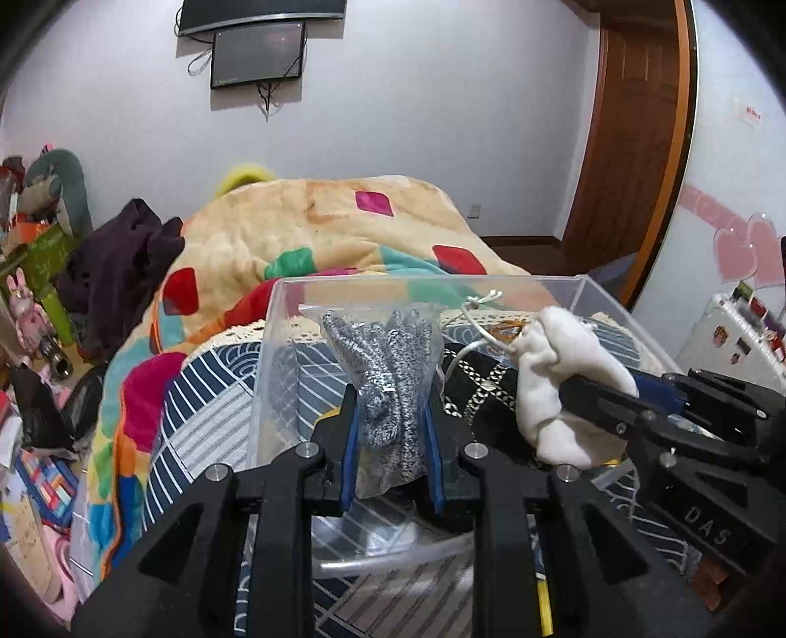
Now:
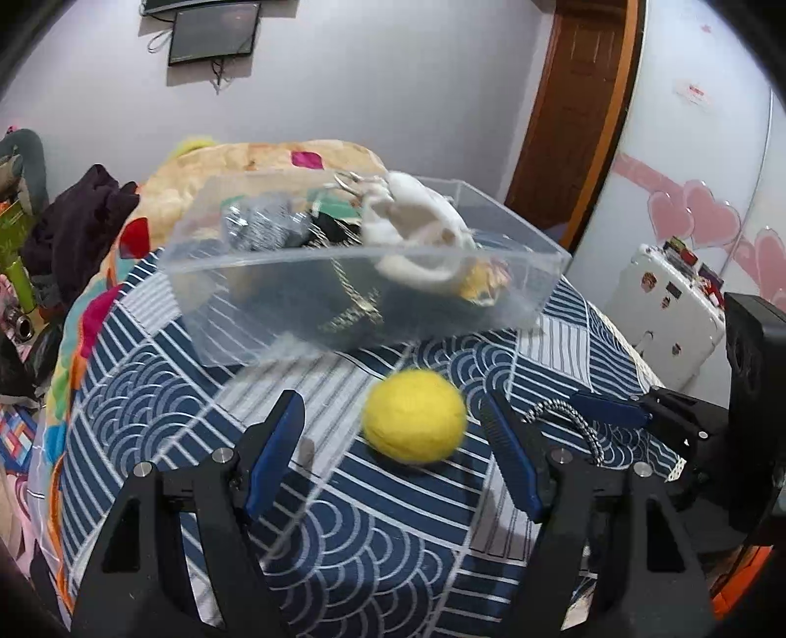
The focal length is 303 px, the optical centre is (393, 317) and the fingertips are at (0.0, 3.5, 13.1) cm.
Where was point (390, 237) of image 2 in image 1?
[552, 406]
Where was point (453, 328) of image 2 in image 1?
[588, 494]
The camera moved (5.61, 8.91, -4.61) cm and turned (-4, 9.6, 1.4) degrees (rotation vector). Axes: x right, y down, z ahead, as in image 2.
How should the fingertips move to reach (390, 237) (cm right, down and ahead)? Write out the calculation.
Same point in image 1: (552, 406)
Lens distortion: too large to triangulate
Depth: about 17.9 cm
Right of the camera = (x - centre x) * depth / focal length = (390 - 393) * 17.9 / 303 = -0.2 cm
Down from the camera = (y - centre y) * depth / focal length = (237 - 317) * 17.9 / 303 = -4.7 cm
From the fingertips = (right, down, depth) - fingertips = (-0.2, -4.7, 17.9) - (0.0, 3.5, 13.1) = (-0.2, -8.2, 4.8) cm
Between the fingers? no
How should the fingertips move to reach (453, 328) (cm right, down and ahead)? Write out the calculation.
Same point in image 1: (588, 494)
Lens distortion: too large to triangulate
Depth: about 20.4 cm
Right of the camera = (x - centre x) * depth / focal length = (453 - 393) * 20.4 / 303 = 4.0 cm
Down from the camera = (y - centre y) * depth / focal length = (328 - 317) * 20.4 / 303 = 0.7 cm
From the fingertips = (right, down, depth) - fingertips = (4.0, 0.7, 20.4) - (0.0, 3.5, 13.1) = (4.0, -2.8, 7.3) cm
Between the fingers? no
